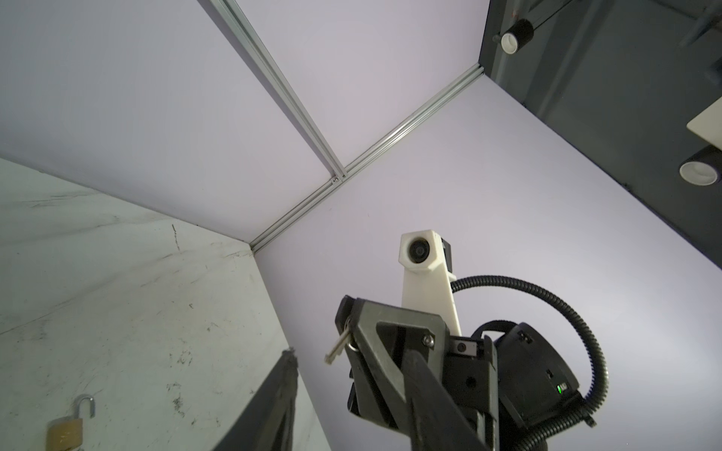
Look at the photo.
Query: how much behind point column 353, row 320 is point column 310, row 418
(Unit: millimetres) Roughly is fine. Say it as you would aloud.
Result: four hundred eighty-four millimetres
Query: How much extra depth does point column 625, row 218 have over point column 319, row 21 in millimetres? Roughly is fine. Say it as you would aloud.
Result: one hundred fifty-four millimetres
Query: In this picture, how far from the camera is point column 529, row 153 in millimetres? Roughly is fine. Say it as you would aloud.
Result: seven hundred twenty-nine millimetres
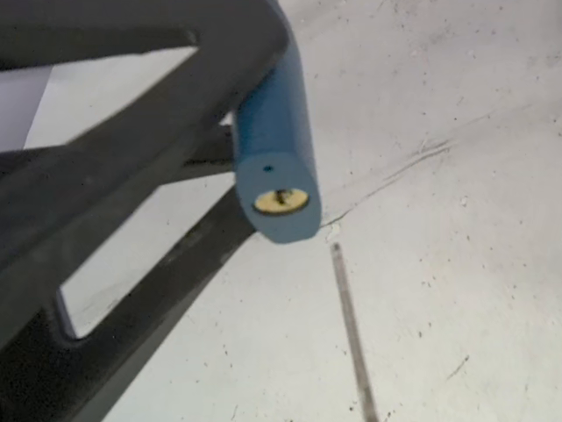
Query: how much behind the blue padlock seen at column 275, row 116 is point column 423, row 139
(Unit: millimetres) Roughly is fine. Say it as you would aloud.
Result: one hundred seventy-five millimetres
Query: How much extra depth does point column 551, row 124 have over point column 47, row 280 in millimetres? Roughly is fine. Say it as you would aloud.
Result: one hundred forty-seven millimetres
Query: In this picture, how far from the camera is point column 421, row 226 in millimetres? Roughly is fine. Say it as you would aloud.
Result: two hundred seventy-five millimetres
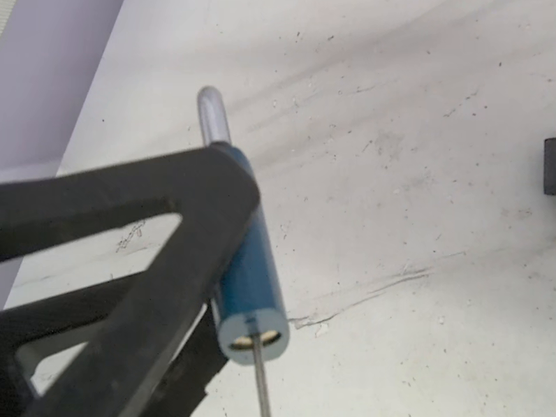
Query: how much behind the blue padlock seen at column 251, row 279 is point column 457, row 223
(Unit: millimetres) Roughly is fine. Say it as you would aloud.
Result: one hundred ninety millimetres
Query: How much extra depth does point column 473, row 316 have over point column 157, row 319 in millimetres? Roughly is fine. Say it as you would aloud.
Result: one hundred eighty-six millimetres
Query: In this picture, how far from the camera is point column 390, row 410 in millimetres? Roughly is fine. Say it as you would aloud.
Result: two hundred sixty-five millimetres
